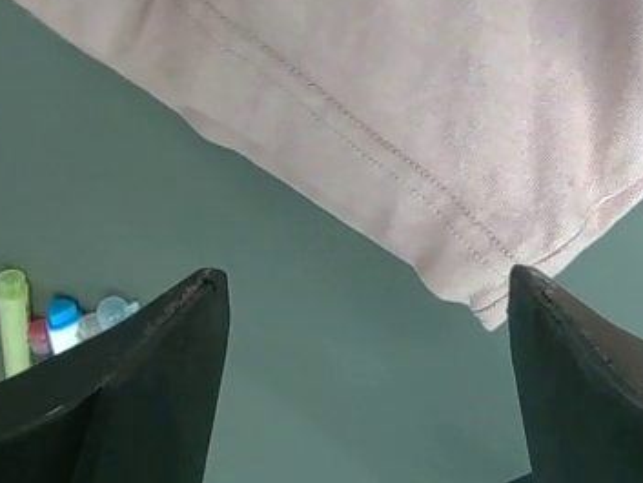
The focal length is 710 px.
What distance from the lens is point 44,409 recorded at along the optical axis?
0.080 metres

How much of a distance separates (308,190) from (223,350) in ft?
0.274

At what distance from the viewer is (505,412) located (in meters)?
0.264

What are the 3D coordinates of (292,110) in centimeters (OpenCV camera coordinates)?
(-0.8, -3.8, 20.6)

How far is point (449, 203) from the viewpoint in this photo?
0.211m

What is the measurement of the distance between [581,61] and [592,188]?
0.126 ft

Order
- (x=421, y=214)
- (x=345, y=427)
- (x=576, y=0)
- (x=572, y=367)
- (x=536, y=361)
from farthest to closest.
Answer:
(x=345, y=427), (x=421, y=214), (x=576, y=0), (x=536, y=361), (x=572, y=367)

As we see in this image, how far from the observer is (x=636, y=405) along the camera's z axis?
0.077 m

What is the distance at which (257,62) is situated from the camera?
200 millimetres

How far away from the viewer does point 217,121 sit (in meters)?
0.211

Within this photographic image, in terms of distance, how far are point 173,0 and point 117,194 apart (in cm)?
7.7

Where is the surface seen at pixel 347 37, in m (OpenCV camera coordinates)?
(0.007, -0.056, 0.190)

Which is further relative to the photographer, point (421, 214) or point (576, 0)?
point (421, 214)

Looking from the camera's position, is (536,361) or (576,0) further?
(576,0)

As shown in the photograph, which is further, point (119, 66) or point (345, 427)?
point (345, 427)

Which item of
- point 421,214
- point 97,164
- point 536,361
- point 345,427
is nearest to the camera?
point 536,361

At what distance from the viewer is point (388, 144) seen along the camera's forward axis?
0.677ft

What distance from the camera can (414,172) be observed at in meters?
0.209

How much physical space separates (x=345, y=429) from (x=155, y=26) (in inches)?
6.78

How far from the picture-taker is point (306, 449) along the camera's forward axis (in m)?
0.303

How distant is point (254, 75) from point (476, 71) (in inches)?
2.47

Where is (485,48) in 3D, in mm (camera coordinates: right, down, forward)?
(43, -51, 183)

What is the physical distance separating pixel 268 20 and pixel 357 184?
0.056 metres
